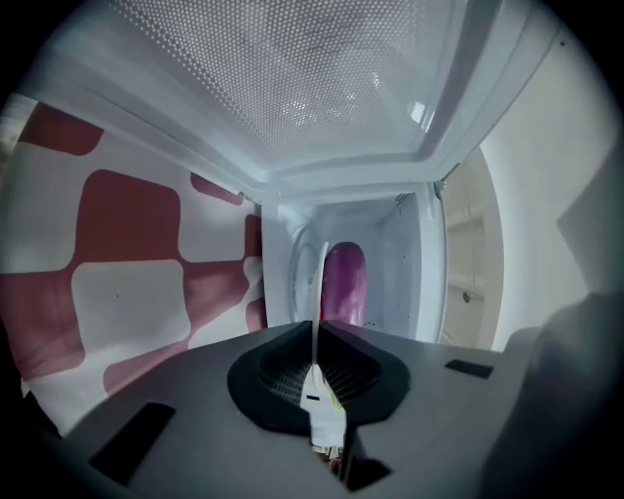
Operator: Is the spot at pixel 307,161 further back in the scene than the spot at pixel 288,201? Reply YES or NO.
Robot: NO
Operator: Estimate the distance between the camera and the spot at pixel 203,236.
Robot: about 13.2cm
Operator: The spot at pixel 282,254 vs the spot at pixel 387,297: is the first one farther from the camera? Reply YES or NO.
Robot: NO
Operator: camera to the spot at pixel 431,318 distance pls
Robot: about 14.1cm
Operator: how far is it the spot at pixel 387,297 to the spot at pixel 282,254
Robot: about 30.2cm
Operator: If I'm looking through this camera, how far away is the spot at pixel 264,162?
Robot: about 12.4cm
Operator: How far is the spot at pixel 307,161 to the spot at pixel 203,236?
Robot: about 12.9cm
